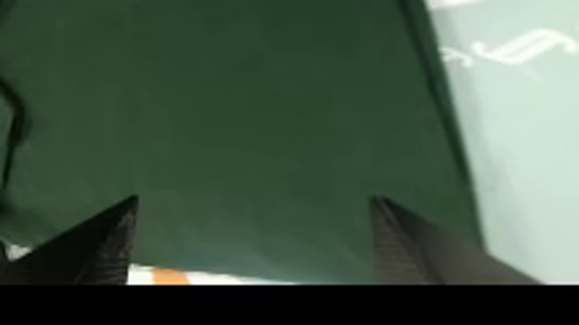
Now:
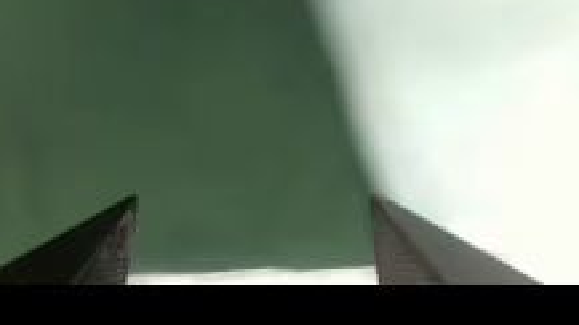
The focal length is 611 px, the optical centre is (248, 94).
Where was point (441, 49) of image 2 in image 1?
out of view
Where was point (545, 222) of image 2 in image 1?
out of view
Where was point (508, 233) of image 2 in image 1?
out of view
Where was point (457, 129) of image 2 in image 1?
out of view
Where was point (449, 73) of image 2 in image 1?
out of view
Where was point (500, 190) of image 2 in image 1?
out of view
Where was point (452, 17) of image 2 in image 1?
out of view
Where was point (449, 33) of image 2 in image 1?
out of view
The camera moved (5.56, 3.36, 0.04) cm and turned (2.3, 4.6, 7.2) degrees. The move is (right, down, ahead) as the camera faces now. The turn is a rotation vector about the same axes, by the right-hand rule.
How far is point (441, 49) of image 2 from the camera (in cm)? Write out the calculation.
In image 1: out of view, so can't triangulate
Estimated depth ≈ 20.7 cm
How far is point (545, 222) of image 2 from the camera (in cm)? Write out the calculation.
In image 1: out of view, so can't triangulate
Estimated depth ≈ 20.7 cm
